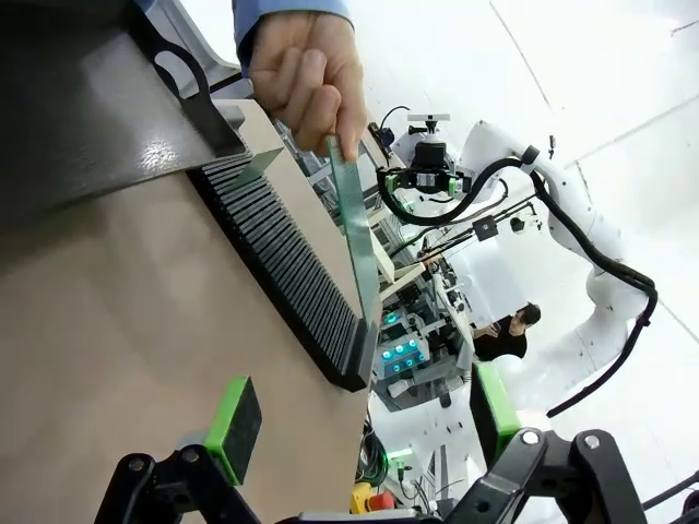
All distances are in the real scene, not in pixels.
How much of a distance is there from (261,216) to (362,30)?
3.432 metres

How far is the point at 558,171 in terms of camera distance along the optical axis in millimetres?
706

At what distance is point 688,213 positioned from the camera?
3.649 meters

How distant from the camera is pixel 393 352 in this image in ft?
9.901

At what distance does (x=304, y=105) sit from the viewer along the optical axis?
0.899 ft

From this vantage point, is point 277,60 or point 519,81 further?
point 519,81

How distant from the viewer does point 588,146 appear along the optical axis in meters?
3.678

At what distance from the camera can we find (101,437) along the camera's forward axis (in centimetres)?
23.3

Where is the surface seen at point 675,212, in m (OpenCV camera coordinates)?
(4.215, -0.720, 3.833)

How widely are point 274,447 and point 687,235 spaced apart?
16.740 feet

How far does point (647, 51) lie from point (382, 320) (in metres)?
4.169

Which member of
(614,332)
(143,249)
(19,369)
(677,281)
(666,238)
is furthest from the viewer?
(666,238)

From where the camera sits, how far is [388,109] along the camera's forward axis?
3.620m

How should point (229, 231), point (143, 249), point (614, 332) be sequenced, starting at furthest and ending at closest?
point (614, 332) → point (229, 231) → point (143, 249)

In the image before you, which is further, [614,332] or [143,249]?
[614,332]

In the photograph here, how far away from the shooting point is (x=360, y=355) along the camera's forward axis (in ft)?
2.078

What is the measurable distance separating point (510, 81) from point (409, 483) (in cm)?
381.8

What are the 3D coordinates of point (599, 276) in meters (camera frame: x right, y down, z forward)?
(0.512, 0.018, 0.700)

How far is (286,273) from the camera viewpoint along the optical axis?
1.901 ft

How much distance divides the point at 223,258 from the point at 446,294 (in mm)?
2281

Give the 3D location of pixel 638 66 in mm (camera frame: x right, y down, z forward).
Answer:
(3220, -2250, 3136)

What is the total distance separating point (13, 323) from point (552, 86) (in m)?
4.429

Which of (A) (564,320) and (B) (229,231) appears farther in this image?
(A) (564,320)
